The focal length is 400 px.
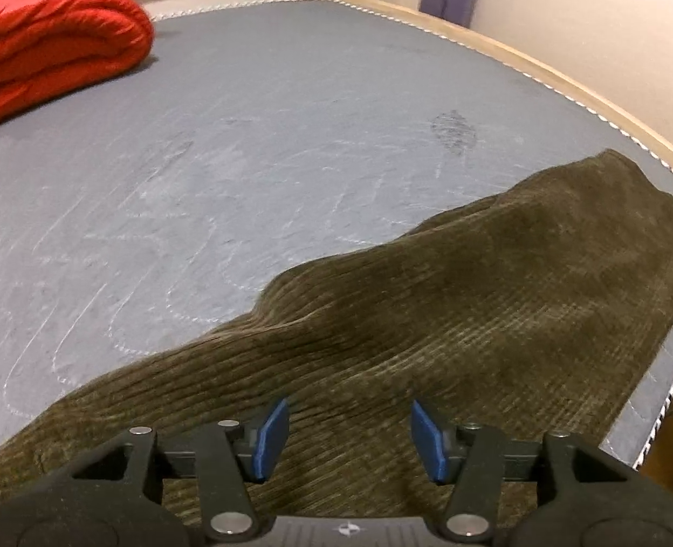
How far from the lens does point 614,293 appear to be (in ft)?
1.080

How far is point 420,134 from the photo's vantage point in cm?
52.6

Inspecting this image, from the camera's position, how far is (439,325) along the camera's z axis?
270 millimetres

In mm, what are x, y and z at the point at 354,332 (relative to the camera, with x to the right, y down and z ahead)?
(11, 36, 245)

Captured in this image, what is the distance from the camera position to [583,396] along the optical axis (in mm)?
247

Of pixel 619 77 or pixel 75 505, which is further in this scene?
pixel 619 77

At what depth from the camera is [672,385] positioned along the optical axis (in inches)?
10.86

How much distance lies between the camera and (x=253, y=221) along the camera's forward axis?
1.205 feet

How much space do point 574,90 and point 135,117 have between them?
0.953 m

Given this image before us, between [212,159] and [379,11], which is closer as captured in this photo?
[212,159]

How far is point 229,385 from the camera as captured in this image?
0.202 meters

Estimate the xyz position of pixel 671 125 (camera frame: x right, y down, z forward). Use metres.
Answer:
(1.045, -0.505, 0.872)

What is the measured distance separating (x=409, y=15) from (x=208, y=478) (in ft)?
4.549

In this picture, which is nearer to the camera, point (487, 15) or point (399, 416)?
point (399, 416)

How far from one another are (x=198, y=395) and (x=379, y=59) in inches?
31.39

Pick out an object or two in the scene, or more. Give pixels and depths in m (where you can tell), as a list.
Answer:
- grey quilted mattress (267, 127): 0.499 m
- puffy red duvet (24, 57)
- olive-brown corduroy pants (418, 321): 0.265 m

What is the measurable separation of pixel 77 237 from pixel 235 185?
6.78 inches

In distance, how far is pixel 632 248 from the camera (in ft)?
1.280
